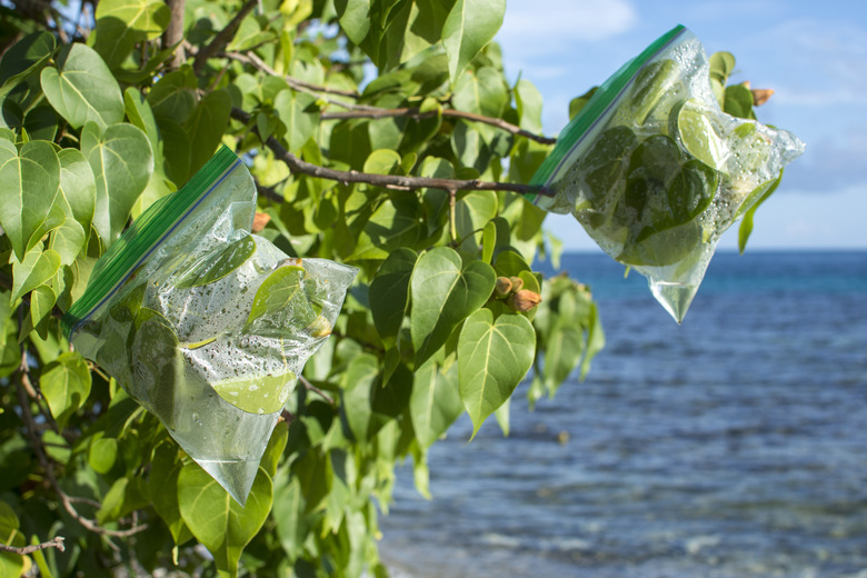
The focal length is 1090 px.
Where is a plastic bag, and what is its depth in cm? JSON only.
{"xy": [207, 320], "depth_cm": 71.6}
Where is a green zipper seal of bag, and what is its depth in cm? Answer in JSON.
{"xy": [147, 238], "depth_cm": 75.7}
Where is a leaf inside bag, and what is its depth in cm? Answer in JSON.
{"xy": [218, 263], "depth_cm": 72.9}
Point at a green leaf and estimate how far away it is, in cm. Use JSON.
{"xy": [492, 360], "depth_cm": 83.3}
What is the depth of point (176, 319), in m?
0.718
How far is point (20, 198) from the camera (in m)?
0.745
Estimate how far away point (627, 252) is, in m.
0.907
